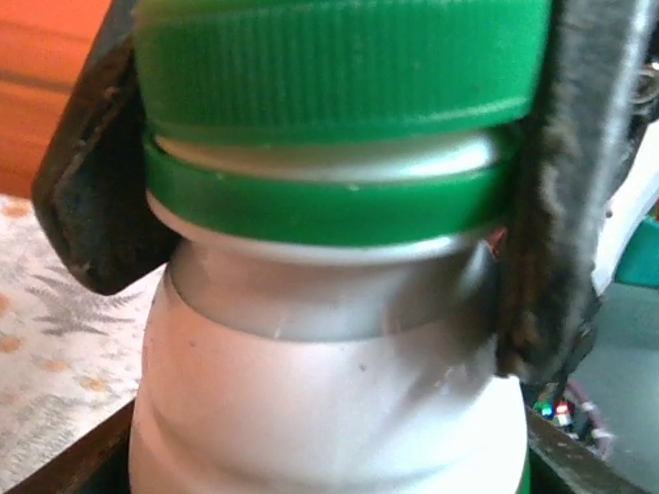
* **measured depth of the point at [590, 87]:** 49 millimeters
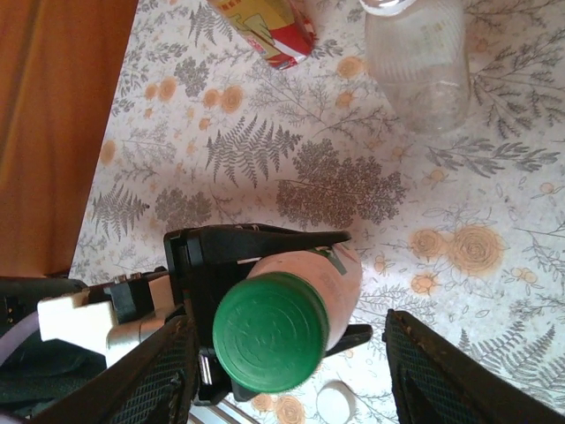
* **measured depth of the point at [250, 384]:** 119 millimeters
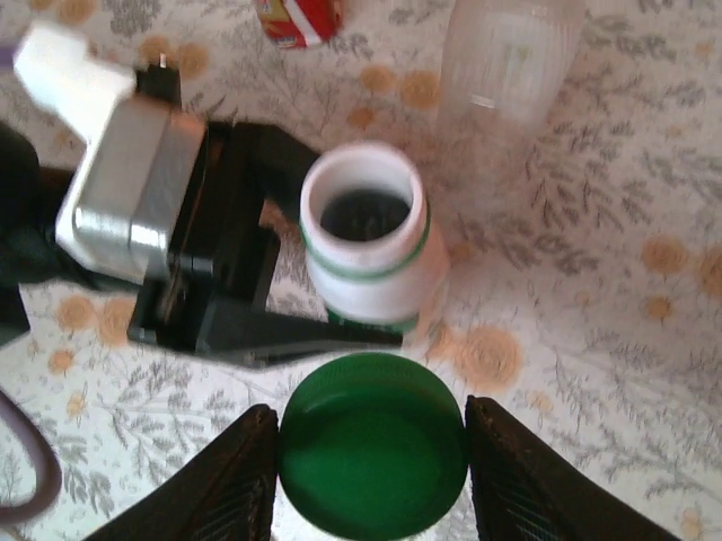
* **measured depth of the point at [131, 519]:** 53 millimeters
